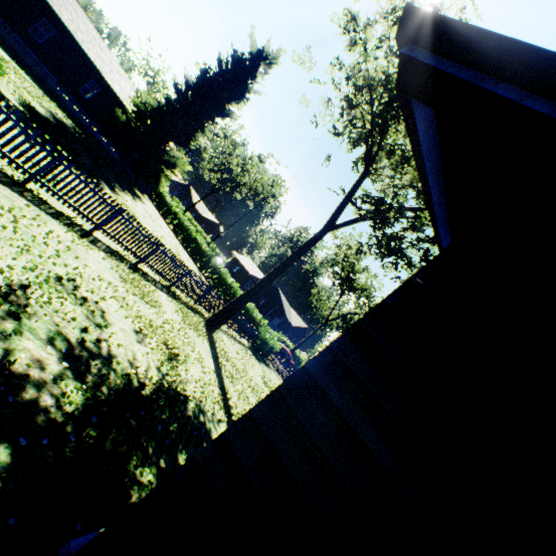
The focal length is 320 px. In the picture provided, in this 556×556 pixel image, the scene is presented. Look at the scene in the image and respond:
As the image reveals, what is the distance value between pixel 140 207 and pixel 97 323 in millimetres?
21697

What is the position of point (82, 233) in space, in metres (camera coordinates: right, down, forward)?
(-6.11, -1.38, 9.85)

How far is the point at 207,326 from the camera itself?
16464 mm

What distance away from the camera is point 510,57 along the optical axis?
4.01ft

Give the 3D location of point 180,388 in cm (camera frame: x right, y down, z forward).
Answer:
(-258, 291, 838)

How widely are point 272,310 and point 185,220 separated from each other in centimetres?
2523

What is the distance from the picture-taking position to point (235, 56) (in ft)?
101

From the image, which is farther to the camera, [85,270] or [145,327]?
[145,327]

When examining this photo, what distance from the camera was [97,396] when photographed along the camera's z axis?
528 centimetres

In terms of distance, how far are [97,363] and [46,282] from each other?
6.66 ft

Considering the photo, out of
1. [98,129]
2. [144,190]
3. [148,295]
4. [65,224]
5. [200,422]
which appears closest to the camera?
[200,422]

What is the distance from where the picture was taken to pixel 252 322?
29.6 metres

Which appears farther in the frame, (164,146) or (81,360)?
(164,146)

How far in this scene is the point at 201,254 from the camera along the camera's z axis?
34.4 meters

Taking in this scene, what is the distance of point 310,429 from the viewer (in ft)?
6.71

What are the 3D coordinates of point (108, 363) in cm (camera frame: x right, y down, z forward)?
(-330, 166, 613)

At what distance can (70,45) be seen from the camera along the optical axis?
26128 mm

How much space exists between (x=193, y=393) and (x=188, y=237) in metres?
28.8

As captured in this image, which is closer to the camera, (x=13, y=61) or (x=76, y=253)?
(x=76, y=253)

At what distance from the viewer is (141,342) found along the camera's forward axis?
8.28 meters

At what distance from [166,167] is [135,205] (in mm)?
10215

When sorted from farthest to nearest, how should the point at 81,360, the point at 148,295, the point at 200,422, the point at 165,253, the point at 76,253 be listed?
the point at 165,253
the point at 148,295
the point at 76,253
the point at 200,422
the point at 81,360

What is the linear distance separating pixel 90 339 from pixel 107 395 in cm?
136
